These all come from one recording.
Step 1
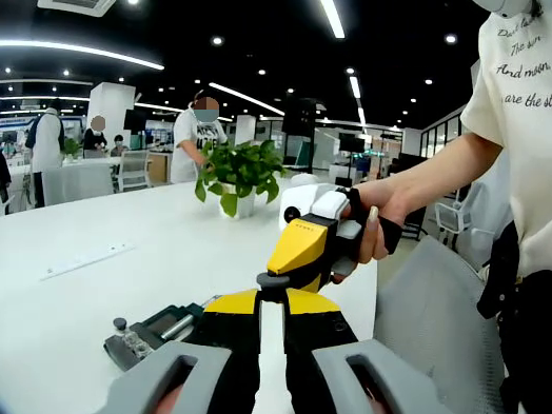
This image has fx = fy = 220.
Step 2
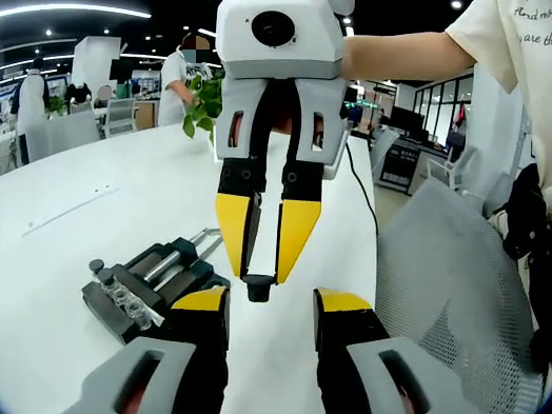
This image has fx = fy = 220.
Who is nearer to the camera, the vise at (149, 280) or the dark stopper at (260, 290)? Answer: Of the dark stopper at (260, 290) and the vise at (149, 280), the one nearer the lens is the dark stopper.
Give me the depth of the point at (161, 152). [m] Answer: From where the picture was taken, the point at (161, 152) is about 0.71 m away.
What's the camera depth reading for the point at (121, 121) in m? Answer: The range from the camera to the point at (121, 121) is 2.09 m.
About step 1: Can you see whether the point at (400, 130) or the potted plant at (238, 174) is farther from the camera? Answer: Between the potted plant at (238, 174) and the point at (400, 130), the one that lies farther from the camera is the point at (400, 130).
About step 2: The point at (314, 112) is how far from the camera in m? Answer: Along the camera's viewing axis, the point at (314, 112) is 0.13 m out.
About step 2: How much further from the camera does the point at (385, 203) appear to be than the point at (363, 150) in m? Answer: Subtracting the depth of the point at (363, 150) from that of the point at (385, 203) gives 1.01 m.
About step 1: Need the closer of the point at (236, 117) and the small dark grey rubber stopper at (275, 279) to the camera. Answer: From the camera's viewpoint, the closer of the point at (236, 117) and the small dark grey rubber stopper at (275, 279) is the small dark grey rubber stopper at (275, 279).
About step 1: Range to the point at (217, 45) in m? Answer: The range from the camera to the point at (217, 45) is 2.88 m.
